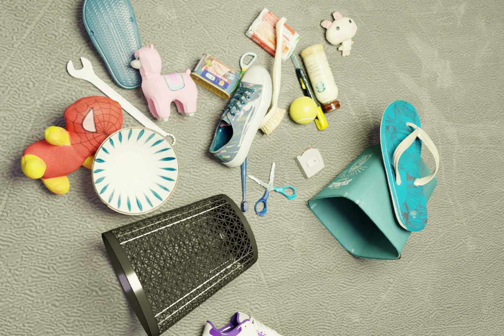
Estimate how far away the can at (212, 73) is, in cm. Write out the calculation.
Edge pixels: (196, 65), (234, 88)
True span across the line of sight: about 10.0 cm
Span in the image = sqrt((234 - 196)^2 + (88 - 65)^2) = 44 px
Focal length: about 430 px
Depth = focal length * true span / span in the image = 430 * 10.0 / 44 = 97.7 cm
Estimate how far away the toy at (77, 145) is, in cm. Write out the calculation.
Edge pixels: (110, 98), (32, 178)
True span across the line of sight: about 21.8 cm
Span in the image = sqrt((110 - 32)^2 + (178 - 98)^2) = 112 px
Depth = focal length * true span / span in the image = 430 * 21.8 / 112 = 83.7 cm
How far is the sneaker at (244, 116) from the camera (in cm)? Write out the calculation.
Edge pixels: (264, 67), (222, 162)
True span across the line of sight: about 22.7 cm
Span in the image = sqrt((264 - 222)^2 + (162 - 67)^2) = 104 px
Depth = focal length * true span / span in the image = 430 * 22.7 / 104 = 93.9 cm
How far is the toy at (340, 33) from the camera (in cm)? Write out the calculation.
Edge pixels: (320, 22), (350, 52)
True span across the line of sight: about 10.5 cm
Span in the image = sqrt((350 - 320)^2 + (52 - 22)^2) = 42 px
Depth = focal length * true span / span in the image = 430 * 10.5 / 42 = 107.5 cm
